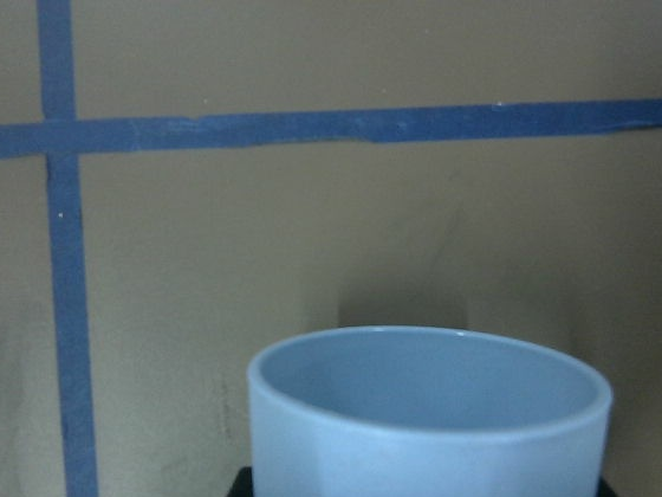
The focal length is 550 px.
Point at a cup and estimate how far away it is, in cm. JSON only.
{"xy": [414, 446], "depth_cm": 10.1}
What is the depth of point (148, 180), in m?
0.164
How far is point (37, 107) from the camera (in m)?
0.162
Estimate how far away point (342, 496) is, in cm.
10.6
